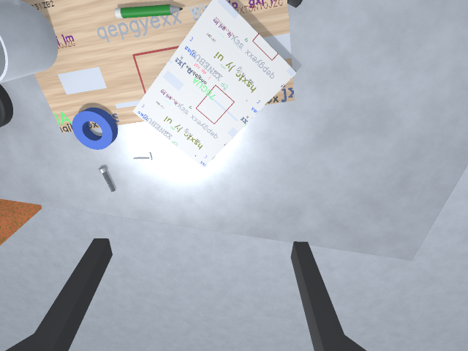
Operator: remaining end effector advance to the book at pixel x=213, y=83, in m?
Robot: Approximately 0.297 metres
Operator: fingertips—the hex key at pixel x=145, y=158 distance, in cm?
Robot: Approximately 36.2 centimetres
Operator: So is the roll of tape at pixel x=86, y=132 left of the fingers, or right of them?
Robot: Left
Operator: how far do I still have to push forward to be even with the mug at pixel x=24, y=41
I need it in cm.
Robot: Approximately 27.7 centimetres
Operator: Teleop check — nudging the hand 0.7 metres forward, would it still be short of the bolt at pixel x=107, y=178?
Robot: No
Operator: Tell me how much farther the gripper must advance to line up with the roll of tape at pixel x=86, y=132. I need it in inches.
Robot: Approximately 12.7 inches
